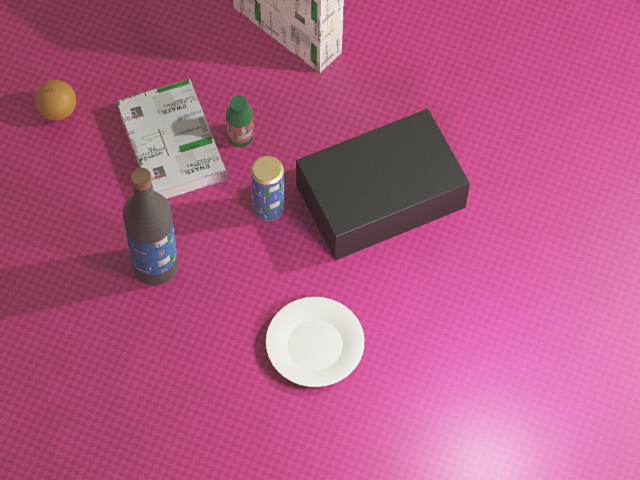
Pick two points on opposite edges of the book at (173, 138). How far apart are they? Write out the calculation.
True size ≈ 13.2 cm
Endpoints: (135, 153), (208, 126)
Size in the image = √((208 − 135)² + (153 − 126)²) = 78 px
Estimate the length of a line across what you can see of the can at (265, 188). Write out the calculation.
True size ≈ 5.2 cm
Endpoints: (251, 188), (283, 188)
Size in the image = 283 − 251 = 32 px
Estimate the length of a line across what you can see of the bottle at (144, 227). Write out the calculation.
True size ≈ 7.3 cm
Endpoints: (125, 230), (172, 223)
Size in the image = √((172 − 125)² + (230 − 223)²) = 48 px
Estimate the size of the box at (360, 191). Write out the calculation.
True size ≈ 25.4 cm
Endpoints: (310, 212), (453, 154)
Size in the image = √((453 − 310)² + (212 − 154)²) = 154 px
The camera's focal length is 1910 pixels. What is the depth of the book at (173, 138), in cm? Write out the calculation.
Distance = focal length × true size / size in the image = 1910 × 13.2 / 78 = 323.2 cm
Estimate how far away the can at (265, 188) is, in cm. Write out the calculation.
Distance = focal length × true size / size in the image = 1910 × 5.2 / 32 = 310.4 cm
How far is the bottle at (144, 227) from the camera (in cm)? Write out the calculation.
Distance = focal length × true size / size in the image = 1910 × 7.3 / 48 = 290.5 cm
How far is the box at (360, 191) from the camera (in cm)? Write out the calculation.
Distance = focal length × true size / size in the image = 1910 × 25.4 / 154 = 315.0 cm
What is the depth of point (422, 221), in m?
3.17
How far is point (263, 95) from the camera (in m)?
3.30
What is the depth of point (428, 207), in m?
3.14
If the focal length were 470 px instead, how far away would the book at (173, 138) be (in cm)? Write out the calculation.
Distance = focal length × true size / size in the image = 470 × 13.2 / 78 = 79.5 cm
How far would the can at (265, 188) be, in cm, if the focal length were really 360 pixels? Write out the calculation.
Distance = focal length × true size / size in the image = 360 × 5.2 / 32 = 58.5 cm
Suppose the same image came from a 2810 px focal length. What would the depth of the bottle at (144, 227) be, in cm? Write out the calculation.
Distance = focal length × true size / size in the image = 2810 × 7.3 / 48 = 427.4 cm
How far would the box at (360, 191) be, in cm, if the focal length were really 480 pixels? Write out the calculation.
Distance = focal length × true size / size in the image = 480 × 25.4 / 154 = 79.2 cm
